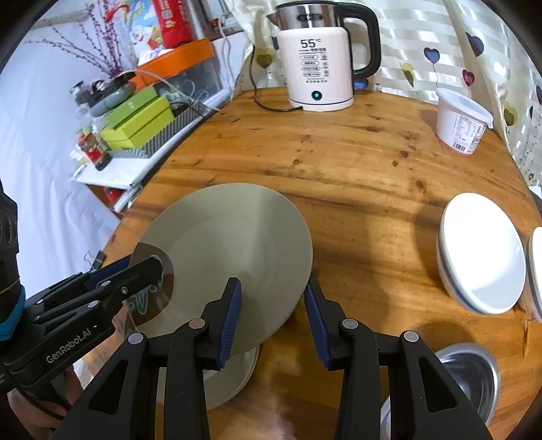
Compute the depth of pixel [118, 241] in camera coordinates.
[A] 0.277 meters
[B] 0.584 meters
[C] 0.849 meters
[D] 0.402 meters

[A]

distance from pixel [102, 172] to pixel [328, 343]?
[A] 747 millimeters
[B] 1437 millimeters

[A]

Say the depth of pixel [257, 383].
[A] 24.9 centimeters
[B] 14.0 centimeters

[B]

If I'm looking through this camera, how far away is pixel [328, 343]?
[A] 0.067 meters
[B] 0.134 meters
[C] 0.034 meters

[A]

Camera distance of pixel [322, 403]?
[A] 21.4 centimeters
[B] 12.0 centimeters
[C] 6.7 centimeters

[B]

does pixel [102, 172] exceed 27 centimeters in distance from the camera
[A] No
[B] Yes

[B]

